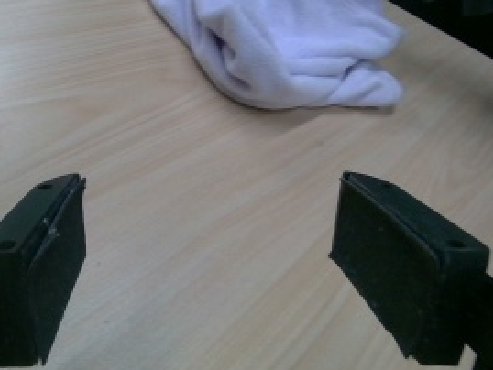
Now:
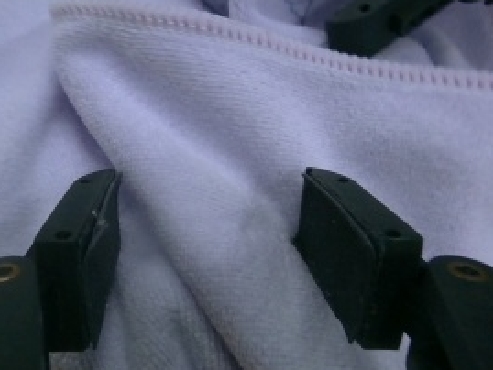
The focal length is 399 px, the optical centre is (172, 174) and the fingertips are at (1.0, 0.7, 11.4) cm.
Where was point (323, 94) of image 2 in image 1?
[374, 95]
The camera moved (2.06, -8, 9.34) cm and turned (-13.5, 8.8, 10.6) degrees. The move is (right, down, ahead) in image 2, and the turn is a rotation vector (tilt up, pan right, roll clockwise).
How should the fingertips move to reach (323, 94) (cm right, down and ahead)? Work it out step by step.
Match in image 1: (374, 95)
Lens distortion: small
With the camera's turn undone = (374, 95) rotated by (13.5, -8.8, -10.6) degrees = (289, -33)
Parallax in y = -33 - 94 = -127 px
Pixels from centre = -33 - 174 = -207 px
Depth = (focal length * move down - pixels from centre * move ahead) / parallax = (399 * (-8) - (-207) * 9.34) / (-127) = (-3192 - (-1933.38)) / (-127) = -1258.62 / (-127) = 9.9 cm
Right of the camera = (x - centre x) * depth / focal length = (323 - 172) * 9.9 / 399 = 3.7 cm
Down from the camera = (y - centre y) * depth / focal length = (94 - 174) * 9.9 / 399 = -2.0 cm
Offset = (right, down, depth) - fingertips = (3.7, -2.0, 9.9) - (1.0, 0.7, 11.4) = (2.7, -2.7, -1.5) cm
Between the fingers? no
